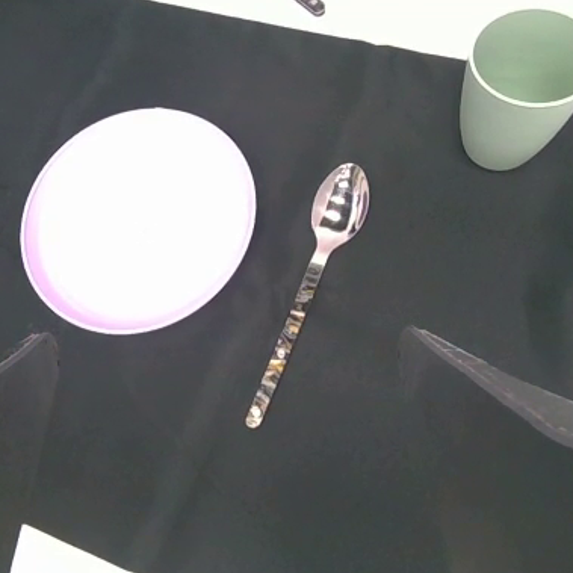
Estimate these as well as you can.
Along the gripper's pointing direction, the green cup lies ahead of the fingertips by 11.5 inches.
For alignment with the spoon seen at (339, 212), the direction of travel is right.
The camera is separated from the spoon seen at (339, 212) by 17.6 inches.
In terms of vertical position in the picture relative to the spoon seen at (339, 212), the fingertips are further down.
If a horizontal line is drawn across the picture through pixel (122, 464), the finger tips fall above it.
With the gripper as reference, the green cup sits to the right.
